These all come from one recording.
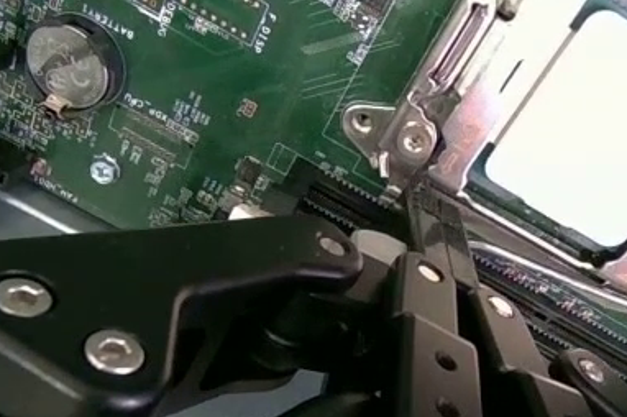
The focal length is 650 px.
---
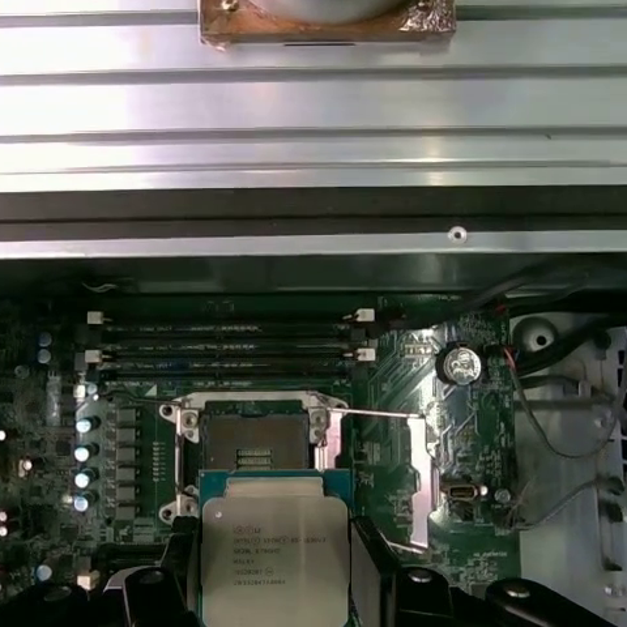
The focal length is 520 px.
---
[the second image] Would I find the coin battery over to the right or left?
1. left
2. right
2.
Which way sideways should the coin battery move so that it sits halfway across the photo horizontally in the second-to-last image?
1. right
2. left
1.
